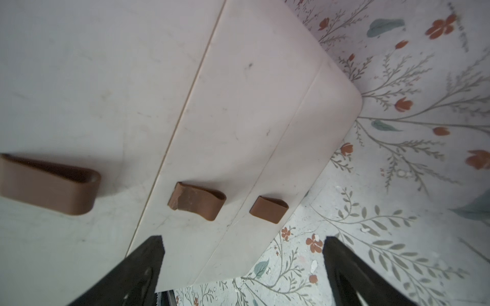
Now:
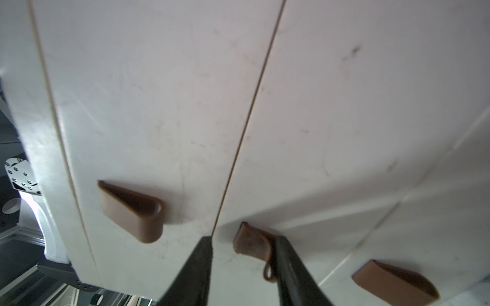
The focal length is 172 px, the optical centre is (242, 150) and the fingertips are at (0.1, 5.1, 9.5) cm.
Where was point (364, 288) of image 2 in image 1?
[256, 215]
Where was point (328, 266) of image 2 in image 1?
[237, 207]
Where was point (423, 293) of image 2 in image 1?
[283, 207]
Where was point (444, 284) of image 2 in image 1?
[291, 202]
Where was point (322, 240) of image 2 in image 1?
[234, 187]
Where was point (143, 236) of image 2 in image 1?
[74, 206]
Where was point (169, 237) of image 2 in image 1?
[98, 211]
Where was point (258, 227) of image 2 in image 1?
[190, 183]
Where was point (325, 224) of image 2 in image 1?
[234, 177]
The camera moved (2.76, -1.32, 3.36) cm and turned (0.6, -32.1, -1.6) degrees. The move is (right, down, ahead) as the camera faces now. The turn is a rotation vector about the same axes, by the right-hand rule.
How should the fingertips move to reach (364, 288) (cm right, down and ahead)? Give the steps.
Same point in image 1: (256, 215)
Lens distortion: small
Corrected for the turn = (256, 215) rotated by (-0.6, 32.1, 1.6) degrees = (368, 235)
Parallax in y = 235 - 288 = -53 px
Pixels from centre = 235 - 150 = 85 px
Depth = (focal length * move down - pixels from centre * move ahead) / parallax = (172 * (-1.32) - 85 * 3.36) / (-53) = (-227.04 - 285.6) / (-53) = -512.64 / (-53) = 9.7 cm
Right of the camera ~ 6.9 cm
Down from the camera ~ 7.3 cm
From the fingertips = (right, down, depth) - fingertips = (6.9, 7.3, 9.7) - (0.1, 5.1, 9.5) = (6.8, 2.2, 0.2) cm
Would the fingertips close on that exact spot? no
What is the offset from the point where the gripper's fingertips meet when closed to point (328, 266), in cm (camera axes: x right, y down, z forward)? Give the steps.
Same point in image 1: (237, 207)
Lens distortion: small
Corrected for the turn = (237, 207) rotated by (-0.6, 32.1, 1.6) degrees = (341, 219)
Parallax in y = 219 - 266 = -47 px
Pixels from centre = 219 - 150 = 69 px
Depth = (focal length * move down - pixels from centre * move ahead) / parallax = (172 * (-1.32) - 69 * 3.36) / (-47) = (-227.04 - 231.84) / (-47) = -458.88 / (-47) = 9.8 cm
Right of the camera ~ 4.9 cm
Down from the camera ~ 6.2 cm
From the fingertips = (right, down, depth) - fingertips = (4.9, 6.2, 9.8) - (0.1, 5.1, 9.5) = (4.8, 1.1, 0.3) cm
Would the fingertips close on that exact spot? maybe
